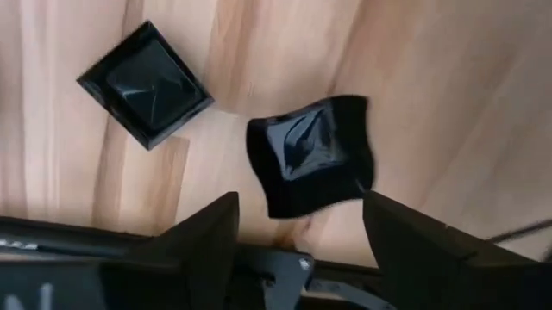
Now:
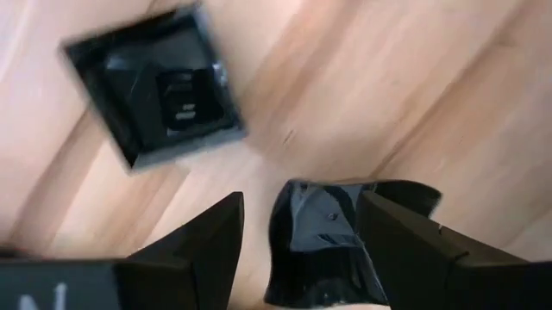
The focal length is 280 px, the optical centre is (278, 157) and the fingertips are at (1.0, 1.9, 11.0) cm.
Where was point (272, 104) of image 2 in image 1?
[228, 72]
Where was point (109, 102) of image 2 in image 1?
[118, 109]
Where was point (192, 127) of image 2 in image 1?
[178, 109]
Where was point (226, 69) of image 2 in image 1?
[186, 58]
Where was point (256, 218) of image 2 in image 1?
[246, 162]
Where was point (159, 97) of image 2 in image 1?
[149, 95]
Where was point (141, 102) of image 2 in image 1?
[139, 102]
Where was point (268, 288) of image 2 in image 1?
[268, 209]
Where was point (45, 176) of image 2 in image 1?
[99, 173]
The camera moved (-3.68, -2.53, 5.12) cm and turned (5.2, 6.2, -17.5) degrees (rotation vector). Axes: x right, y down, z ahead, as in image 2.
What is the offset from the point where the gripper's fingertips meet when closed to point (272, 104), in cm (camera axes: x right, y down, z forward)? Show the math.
In image 1: (228, 72)
Lens distortion: small
Without the rotation = (228, 72) rotated by (-5.2, -6.2, 17.5) degrees = (222, 82)
Shift in x = 222 - 272 = -50 px
Pixels from centre = 222 - 278 = -56 px
Depth = (focal length * move right - pixels from centre * move ahead) / shift = (280 * (-3.68) - (-56) * 5.12) / (-50) = (-1030.4 - (-286.72)) / (-50) = -743.68 / (-50) = 14.9 cm
Right of the camera = (x - centre x) * depth / focal length = (272 - 278) * 14.9 / 280 = -0.3 cm
Down from the camera = (y - centre y) * depth / focal length = (104 - 157) * 14.9 / 280 = -2.8 cm
Offset = (right, down, depth) - fingertips = (-0.3, -2.8, 14.9) - (1.0, 1.9, 11.0) = (-1.3, -4.7, 3.9) cm
Between the fingers? no
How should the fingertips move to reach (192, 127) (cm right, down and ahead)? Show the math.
In image 1: (178, 109)
Lens distortion: small
Without the rotation = (178, 109) rotated by (-5.2, -6.2, 17.5) degrees = (161, 100)
Shift in x = 161 - 192 = -31 px
Pixels from centre = 161 - 278 = -117 px
Depth = (focal length * move right - pixels from centre * move ahead) / shift = (280 * (-3.68) - (-117) * 5.12) / (-31) = (-1030.4 - (-599.04)) / (-31) = -431.36 / (-31) = 13.9 cm
Right of the camera = (x - centre x) * depth / focal length = (192 - 278) * 13.9 / 280 = -4.3 cm
Down from the camera = (y - centre y) * depth / focal length = (127 - 157) * 13.9 / 280 = -1.5 cm
Offset = (right, down, depth) - fingertips = (-4.3, -1.5, 13.9) - (1.0, 1.9, 11.0) = (-5.3, -3.4, 2.9) cm
Between the fingers? no
